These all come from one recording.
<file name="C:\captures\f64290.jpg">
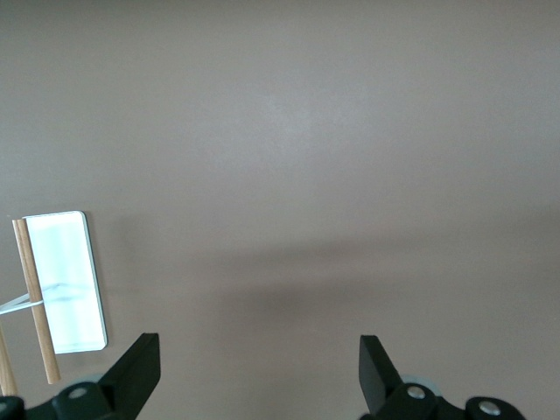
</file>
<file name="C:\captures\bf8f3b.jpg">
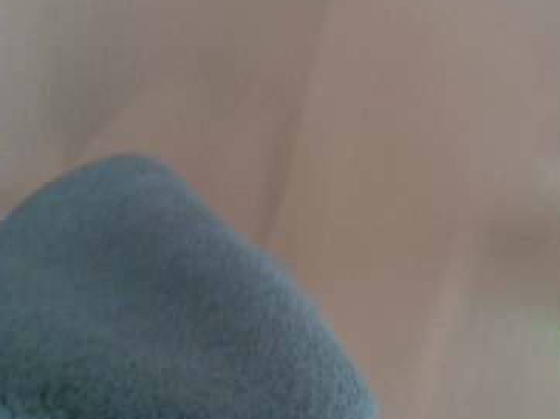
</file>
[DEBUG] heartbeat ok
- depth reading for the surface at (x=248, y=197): 38.9 centimetres
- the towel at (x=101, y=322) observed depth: 15.6 centimetres
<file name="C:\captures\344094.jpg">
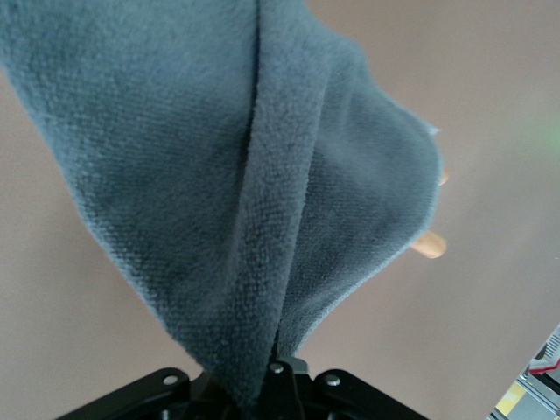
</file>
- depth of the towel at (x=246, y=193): 12.4 centimetres
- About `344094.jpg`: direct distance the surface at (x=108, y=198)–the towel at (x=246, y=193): 4.7 centimetres
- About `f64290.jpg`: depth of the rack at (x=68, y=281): 56.3 centimetres
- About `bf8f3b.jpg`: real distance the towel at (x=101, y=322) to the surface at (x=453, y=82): 38.0 centimetres
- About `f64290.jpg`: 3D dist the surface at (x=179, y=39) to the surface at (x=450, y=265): 55.2 centimetres
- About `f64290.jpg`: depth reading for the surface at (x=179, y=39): 51.9 centimetres
